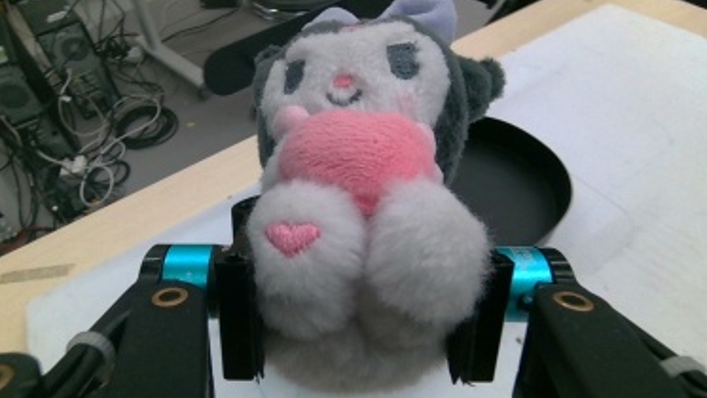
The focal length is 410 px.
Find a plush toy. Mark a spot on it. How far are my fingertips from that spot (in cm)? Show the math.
Where the fingertips would meet: pixel (340, 235), depth ≈ 11.4 cm
Plush toy: pixel (370, 241), depth ≈ 6.7 cm
Forward = object depth − fingertip depth = 6.7 − 11.4 = -4.7 cm
Right of the fingertips ≈ 0.1 cm
Down from the fingertips ≈ -0.2 cm
Distance = √(forward² + right² + down²) = √((-4.7)² + 0.1² + (-0.2)²) = 4.7 cm
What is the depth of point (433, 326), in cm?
7.0
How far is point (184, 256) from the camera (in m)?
0.084
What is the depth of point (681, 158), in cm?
38.6
